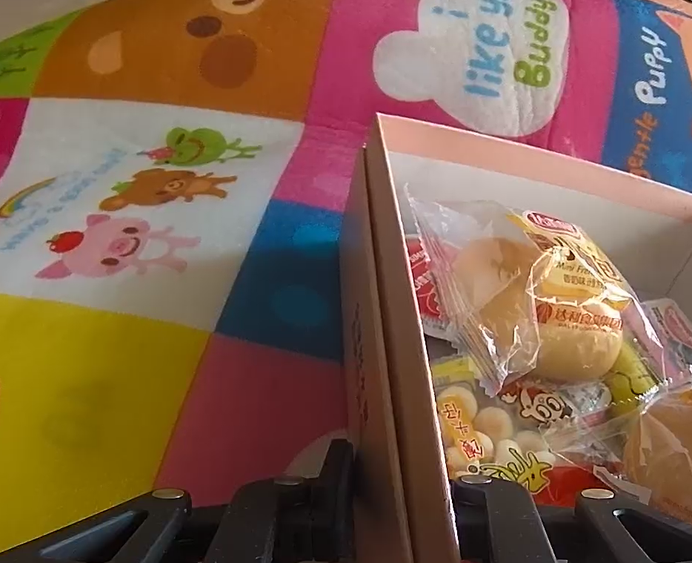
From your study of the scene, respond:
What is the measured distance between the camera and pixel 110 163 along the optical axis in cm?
31.7

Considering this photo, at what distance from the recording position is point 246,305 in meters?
0.21

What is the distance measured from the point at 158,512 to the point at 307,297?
0.15 metres

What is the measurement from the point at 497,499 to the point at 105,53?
36.6 cm

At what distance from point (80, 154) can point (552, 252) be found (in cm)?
29.2

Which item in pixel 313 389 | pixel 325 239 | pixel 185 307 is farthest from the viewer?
pixel 325 239

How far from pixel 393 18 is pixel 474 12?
56 millimetres

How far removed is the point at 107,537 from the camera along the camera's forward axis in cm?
7.6

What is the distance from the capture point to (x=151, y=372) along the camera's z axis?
182mm

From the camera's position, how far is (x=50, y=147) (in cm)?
32.6

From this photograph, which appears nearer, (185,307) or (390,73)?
(185,307)

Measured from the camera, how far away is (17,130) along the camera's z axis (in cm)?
32.6

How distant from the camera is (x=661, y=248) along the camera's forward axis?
246 mm

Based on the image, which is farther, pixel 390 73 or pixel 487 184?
pixel 390 73

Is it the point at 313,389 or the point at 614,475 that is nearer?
the point at 614,475

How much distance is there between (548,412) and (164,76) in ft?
0.99

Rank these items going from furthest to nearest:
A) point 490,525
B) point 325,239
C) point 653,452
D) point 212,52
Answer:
point 212,52 > point 325,239 > point 653,452 > point 490,525

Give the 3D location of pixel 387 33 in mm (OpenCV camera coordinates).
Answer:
(25, -162, 336)

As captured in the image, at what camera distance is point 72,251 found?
23.1 centimetres

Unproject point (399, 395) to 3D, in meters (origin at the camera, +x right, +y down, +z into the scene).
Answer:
(0.011, 0.024, 0.117)

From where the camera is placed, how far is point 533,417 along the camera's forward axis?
0.18 metres

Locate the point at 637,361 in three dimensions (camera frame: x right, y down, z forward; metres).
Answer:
(0.114, 0.030, 0.195)

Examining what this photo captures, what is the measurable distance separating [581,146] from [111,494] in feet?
1.12
